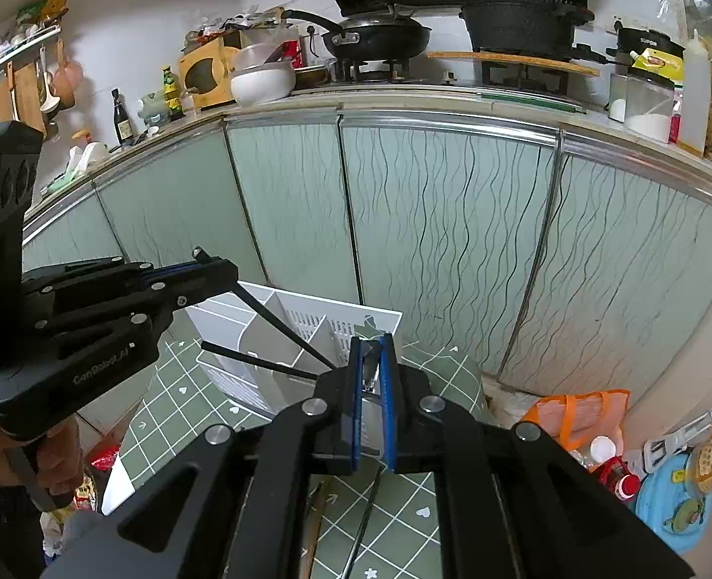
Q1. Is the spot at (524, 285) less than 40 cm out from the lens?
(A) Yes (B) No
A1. (B)

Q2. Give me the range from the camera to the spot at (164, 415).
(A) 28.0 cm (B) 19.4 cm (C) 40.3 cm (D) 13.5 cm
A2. (C)

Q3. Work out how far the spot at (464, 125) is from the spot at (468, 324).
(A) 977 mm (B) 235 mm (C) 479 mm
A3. (C)

